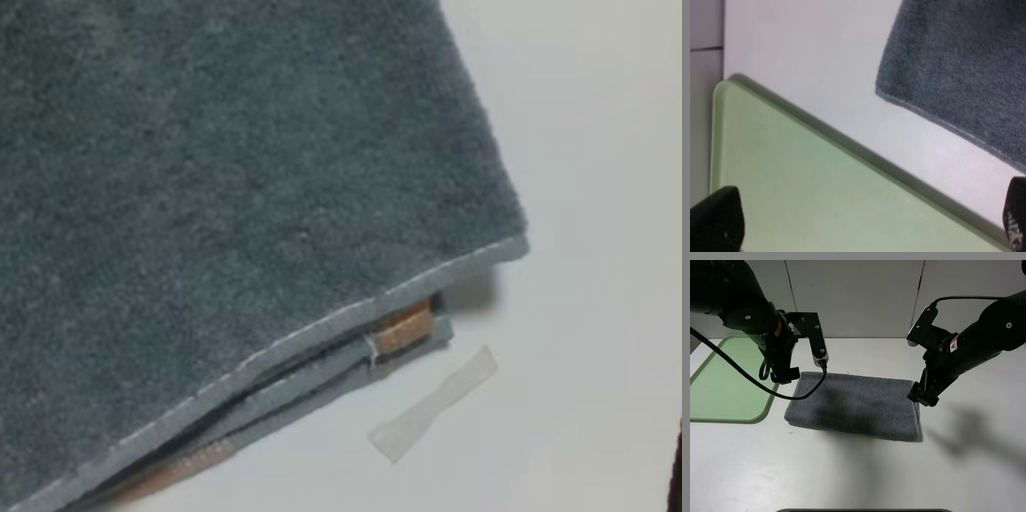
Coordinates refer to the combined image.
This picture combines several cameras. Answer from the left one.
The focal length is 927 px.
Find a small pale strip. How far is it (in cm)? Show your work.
Position in the image: (433, 402)
Edge pixels: (380, 451), (489, 350)
Span in the image = √((489 - 380)² + (451 - 350)²) = 149 px
Real span ≈ 4.1 cm
Distance from the camera = focal length · real span / span in the image = 927 · 4.1 / 149 = 25.5 cm
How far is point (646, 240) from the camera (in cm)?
27.1
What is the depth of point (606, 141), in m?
0.268
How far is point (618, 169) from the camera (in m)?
0.269
